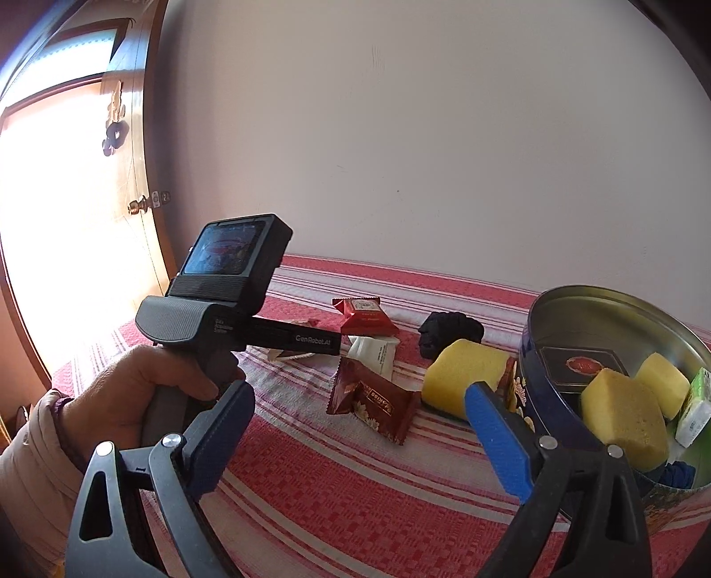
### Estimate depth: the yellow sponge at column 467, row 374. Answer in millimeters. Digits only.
179

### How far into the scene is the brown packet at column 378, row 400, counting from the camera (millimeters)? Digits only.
185

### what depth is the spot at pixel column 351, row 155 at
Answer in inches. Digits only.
17.6

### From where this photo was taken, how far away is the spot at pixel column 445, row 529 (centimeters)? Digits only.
10.4

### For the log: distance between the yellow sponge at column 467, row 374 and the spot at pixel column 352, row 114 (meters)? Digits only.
0.459

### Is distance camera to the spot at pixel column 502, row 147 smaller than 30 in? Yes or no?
yes

